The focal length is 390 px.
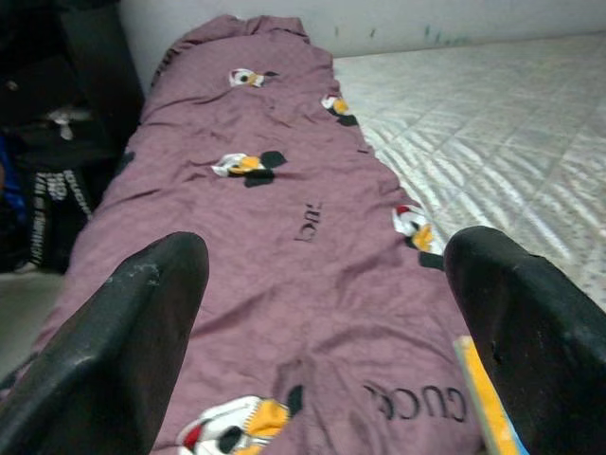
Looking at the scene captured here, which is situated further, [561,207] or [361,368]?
[561,207]

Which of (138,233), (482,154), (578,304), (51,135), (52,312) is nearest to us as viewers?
(578,304)

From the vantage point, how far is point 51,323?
0.457m

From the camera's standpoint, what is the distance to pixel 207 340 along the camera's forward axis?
1.276 feet

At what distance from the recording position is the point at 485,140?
0.744m

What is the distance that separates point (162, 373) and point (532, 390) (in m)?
0.067

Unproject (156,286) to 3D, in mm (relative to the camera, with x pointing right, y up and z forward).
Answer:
(-27, -11, 70)

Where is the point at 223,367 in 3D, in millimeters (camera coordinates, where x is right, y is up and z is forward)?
(-75, -131, 361)

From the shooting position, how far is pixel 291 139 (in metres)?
0.762

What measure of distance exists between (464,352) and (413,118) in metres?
0.628

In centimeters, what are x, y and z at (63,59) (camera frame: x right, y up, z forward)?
(-55.2, 38.8, 88.6)

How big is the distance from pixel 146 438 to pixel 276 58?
113.9cm

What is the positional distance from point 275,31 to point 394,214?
0.875 meters

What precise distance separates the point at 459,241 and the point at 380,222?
42.7cm

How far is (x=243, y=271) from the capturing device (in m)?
0.472

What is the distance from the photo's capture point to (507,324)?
0.241 feet

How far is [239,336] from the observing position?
0.394 meters

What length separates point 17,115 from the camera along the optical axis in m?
0.929

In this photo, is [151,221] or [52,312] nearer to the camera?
[52,312]

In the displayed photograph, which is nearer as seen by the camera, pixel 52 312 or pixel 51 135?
pixel 52 312

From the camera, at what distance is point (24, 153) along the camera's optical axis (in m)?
0.973

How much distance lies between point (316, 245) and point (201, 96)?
63.1 centimetres

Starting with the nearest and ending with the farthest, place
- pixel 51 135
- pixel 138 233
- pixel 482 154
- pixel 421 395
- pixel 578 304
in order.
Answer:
pixel 578 304
pixel 421 395
pixel 138 233
pixel 482 154
pixel 51 135
